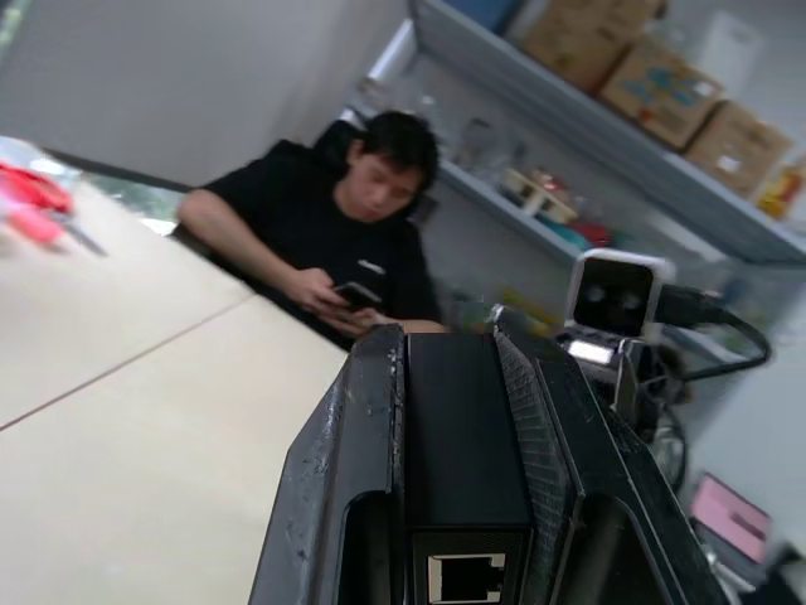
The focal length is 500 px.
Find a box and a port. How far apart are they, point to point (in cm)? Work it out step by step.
Box: pixel (748, 139), depth ≈ 135.8 cm
Port: pixel (460, 579), depth ≈ 6.8 cm
Offset in the image plane ≈ 106.4 cm
Depth offset = 135.8 - 6.8 = 129.0 cm
Distance = √(offset in the image plane² + depth offset²) = √(106.4² + 129.0²) = 167.2 cm
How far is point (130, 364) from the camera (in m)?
0.40
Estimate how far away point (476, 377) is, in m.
0.09
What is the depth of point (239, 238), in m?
0.93
